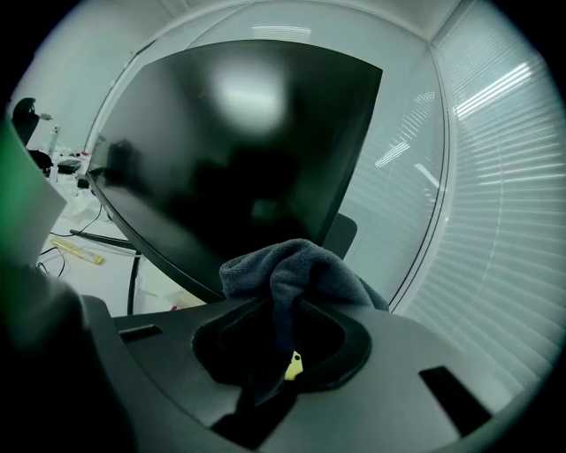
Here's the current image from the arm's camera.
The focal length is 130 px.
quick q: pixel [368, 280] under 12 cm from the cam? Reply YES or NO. NO.
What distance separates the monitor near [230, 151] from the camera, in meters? Approximately 0.107 m.
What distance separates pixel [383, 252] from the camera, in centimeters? Approximately 27.8 cm.
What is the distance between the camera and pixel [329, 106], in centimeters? Approximately 9.5 cm.
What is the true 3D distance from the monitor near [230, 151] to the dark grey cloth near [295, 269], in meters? Approximately 0.114 m.
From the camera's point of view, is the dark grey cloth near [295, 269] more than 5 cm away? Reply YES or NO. YES.
